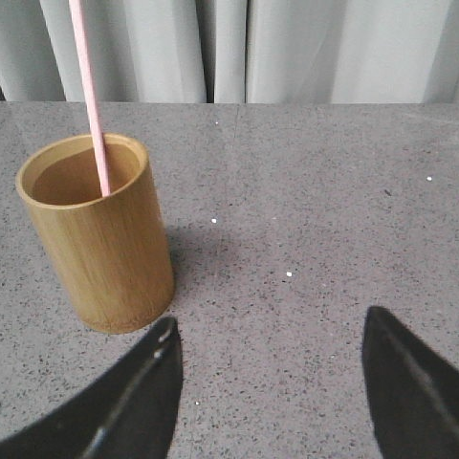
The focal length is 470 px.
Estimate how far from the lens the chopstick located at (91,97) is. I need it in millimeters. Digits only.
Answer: 317
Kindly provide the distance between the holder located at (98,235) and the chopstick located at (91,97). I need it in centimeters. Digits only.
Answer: 9.8
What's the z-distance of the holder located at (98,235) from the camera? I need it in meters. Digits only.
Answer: 0.286
